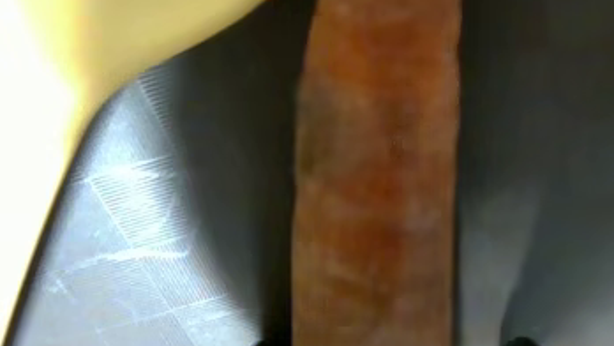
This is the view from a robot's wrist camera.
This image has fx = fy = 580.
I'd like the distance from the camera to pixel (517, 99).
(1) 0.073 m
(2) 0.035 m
1
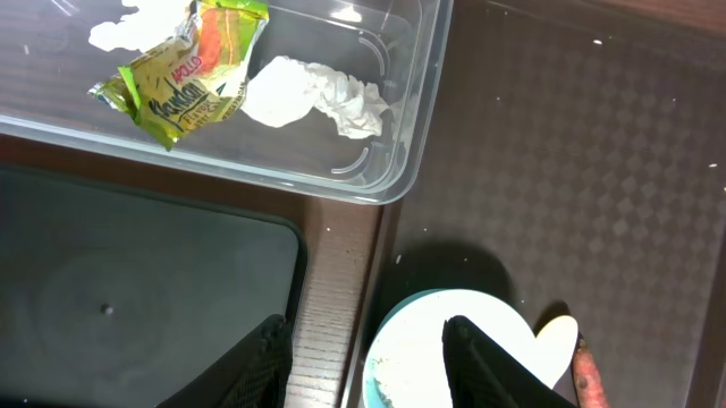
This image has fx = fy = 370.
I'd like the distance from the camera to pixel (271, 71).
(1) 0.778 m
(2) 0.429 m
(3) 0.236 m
3
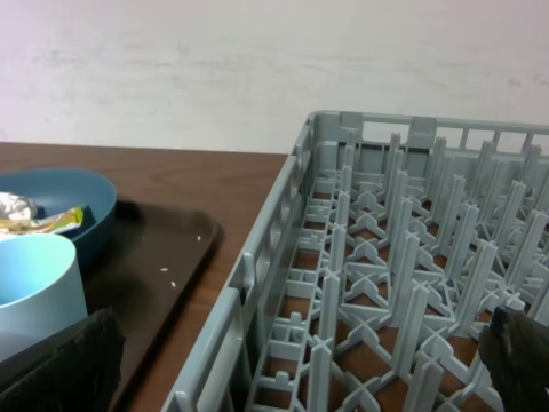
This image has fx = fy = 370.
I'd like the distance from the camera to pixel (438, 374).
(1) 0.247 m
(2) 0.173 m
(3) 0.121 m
2
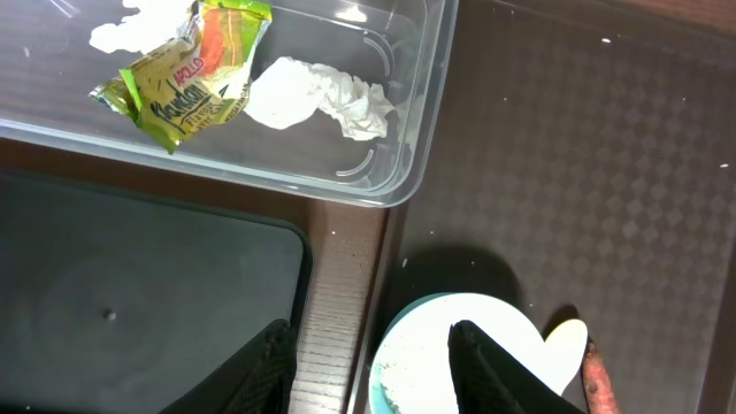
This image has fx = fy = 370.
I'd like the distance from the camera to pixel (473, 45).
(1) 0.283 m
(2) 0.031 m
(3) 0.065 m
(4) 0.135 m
1
